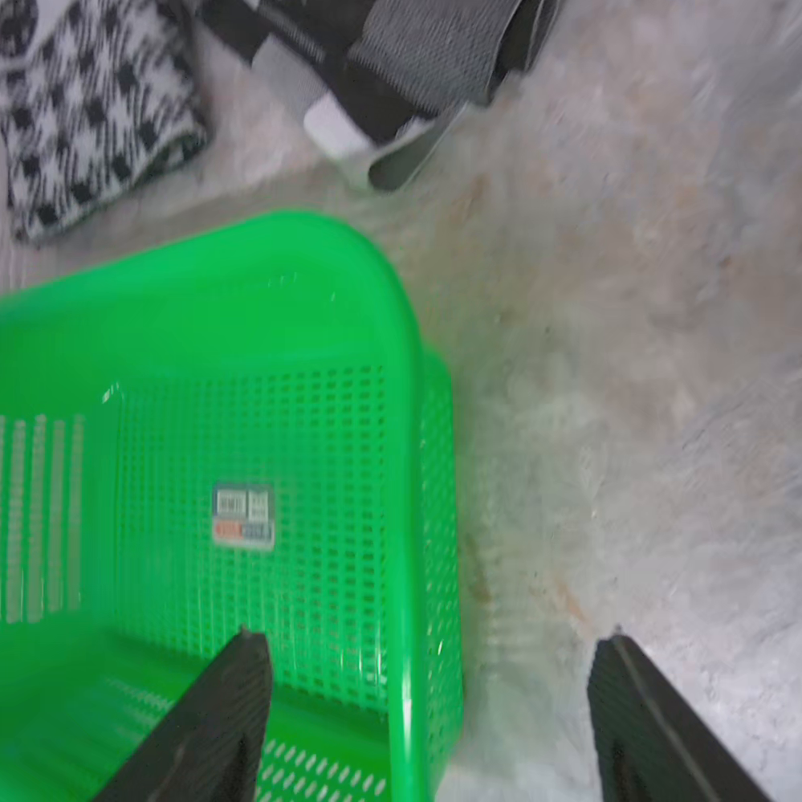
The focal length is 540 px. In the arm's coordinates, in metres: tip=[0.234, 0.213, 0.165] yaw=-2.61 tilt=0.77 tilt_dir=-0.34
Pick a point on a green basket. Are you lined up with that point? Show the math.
Green basket: at (213, 385)
Going straight down, the gripper lands at: (635, 500)
Gap right in the picture: about -0.263 m
Gap up in the picture: about 0.044 m
Picture right, in the arm's axes = (cos(yaw), sin(yaw)) = (cos(-2.61), sin(-2.61)) = (-0.862, -0.507)
Picture up, in the arm's axes = (-sin(yaw), cos(yaw)) = (0.507, -0.862)
Move = gap right * picture right + gap up * picture up = -0.263 * (-0.862, -0.507) + 0.044 * (0.507, -0.862) = (0.249, 0.095) m
Target = tip + move = (0.234, 0.213) + (0.249, 0.095) = (0.483, 0.308) m
Length of the move = sqrt(0.249^2 + 0.095^2) = 0.267 m
Lined up (within 0.02 m)? 0.267 >= 0.02, so no
